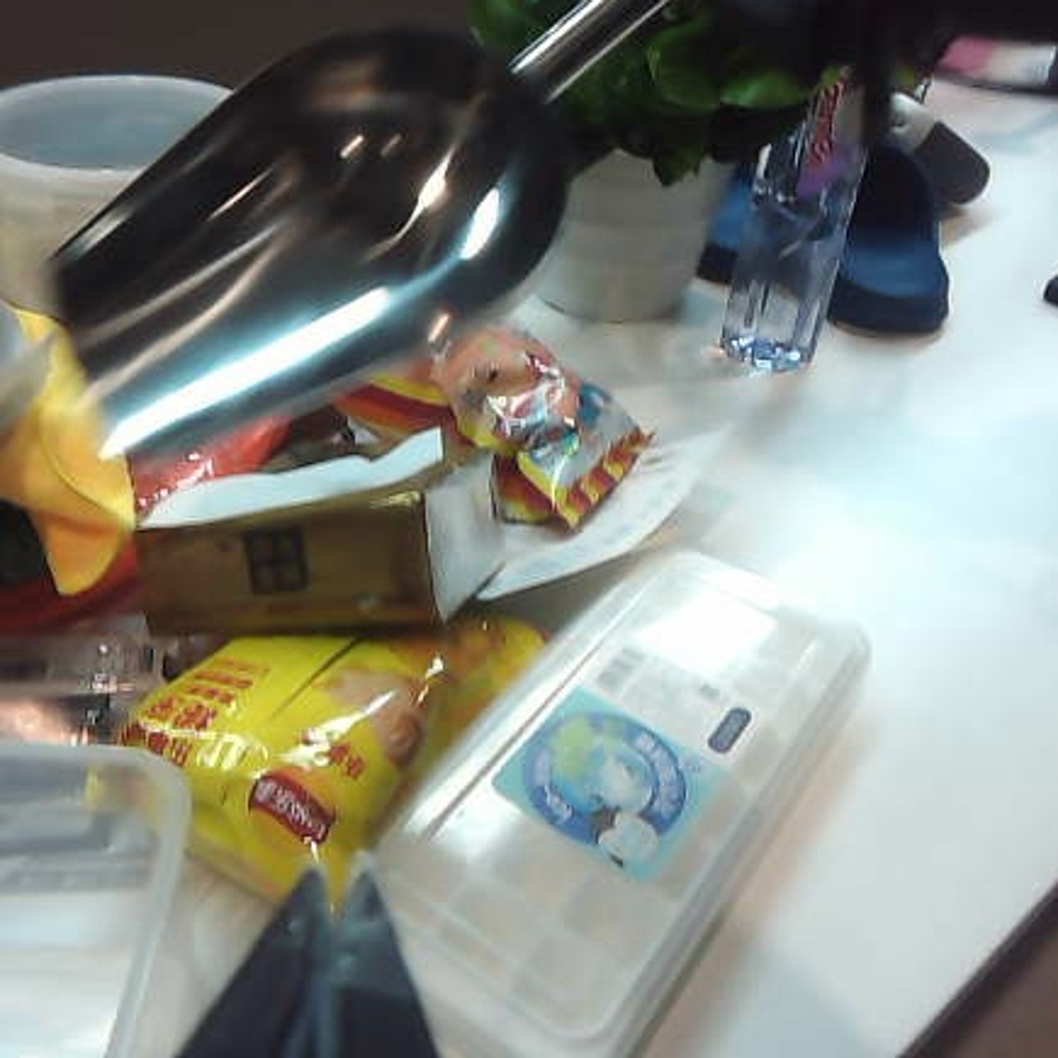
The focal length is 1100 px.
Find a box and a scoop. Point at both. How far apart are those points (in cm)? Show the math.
Box: pixel (349, 541), depth ~ 43.8 cm
Scoop: pixel (366, 205), depth ~ 32.9 cm
Offset across the image ~ 10.8 cm
Depth offset = 43.8 - 32.9 = 10.9 cm
Total distance = sqrt(offset across the image**2 + depth offset**2) = sqrt(10.8**2 + 10.9**2) = 15.3 cm
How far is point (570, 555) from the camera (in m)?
0.52
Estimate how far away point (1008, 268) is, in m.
0.86
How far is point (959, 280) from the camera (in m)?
0.84
